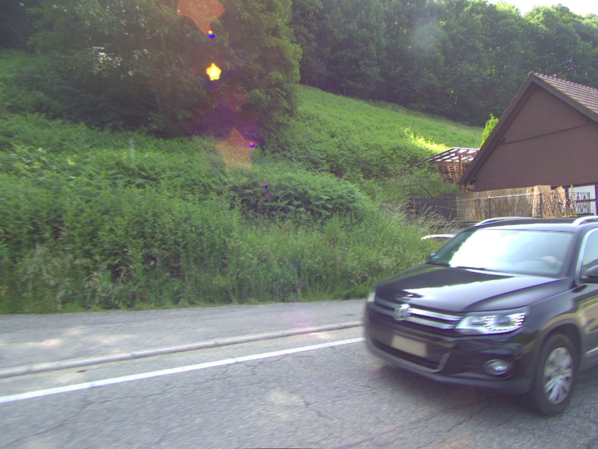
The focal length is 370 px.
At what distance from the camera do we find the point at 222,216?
345 inches

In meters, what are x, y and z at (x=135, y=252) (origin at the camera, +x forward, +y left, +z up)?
(6.99, 3.19, -0.53)

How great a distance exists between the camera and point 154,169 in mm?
10594

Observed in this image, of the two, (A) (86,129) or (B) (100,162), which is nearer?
(B) (100,162)

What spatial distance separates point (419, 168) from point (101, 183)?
18057 mm

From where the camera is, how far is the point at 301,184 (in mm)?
10847

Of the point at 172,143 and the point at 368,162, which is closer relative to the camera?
the point at 172,143

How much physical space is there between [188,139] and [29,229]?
809cm

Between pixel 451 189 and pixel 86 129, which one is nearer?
pixel 86 129

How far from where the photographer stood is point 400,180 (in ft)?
66.0

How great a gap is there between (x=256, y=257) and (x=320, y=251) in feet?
5.26

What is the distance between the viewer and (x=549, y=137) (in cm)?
1713

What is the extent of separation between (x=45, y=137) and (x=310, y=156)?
11.2 m

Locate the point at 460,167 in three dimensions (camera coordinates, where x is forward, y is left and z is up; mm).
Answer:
(24642, -10518, 3607)

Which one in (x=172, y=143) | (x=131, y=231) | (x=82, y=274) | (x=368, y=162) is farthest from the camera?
(x=368, y=162)

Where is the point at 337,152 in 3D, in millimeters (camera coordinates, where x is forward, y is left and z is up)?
(20000, -2036, 3732)

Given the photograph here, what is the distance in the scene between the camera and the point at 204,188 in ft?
33.8

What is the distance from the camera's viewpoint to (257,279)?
25.8 ft

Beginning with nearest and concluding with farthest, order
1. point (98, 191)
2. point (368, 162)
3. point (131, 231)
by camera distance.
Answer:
point (131, 231)
point (98, 191)
point (368, 162)

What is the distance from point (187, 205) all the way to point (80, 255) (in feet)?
7.85

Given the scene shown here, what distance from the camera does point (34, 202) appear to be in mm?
7184

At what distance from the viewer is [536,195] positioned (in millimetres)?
14195

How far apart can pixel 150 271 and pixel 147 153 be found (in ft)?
15.9
